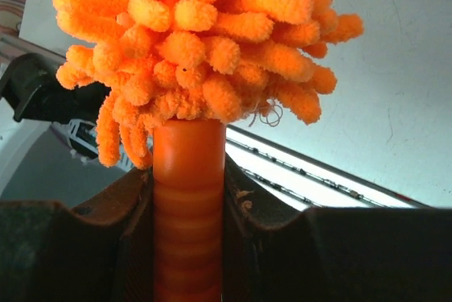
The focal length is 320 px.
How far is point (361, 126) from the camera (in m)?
0.341
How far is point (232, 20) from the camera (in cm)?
9.0
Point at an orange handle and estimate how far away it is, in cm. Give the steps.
Location: (188, 146)
Opposite edges: (154, 213), (221, 213)
Size in pixels = 221 - 154 = 67 px
Actual size ≈ 2.3 cm
Depth = focal length * actual size / size in pixels = 320 * 2.3 / 67 = 11.0 cm
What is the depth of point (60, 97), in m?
0.420
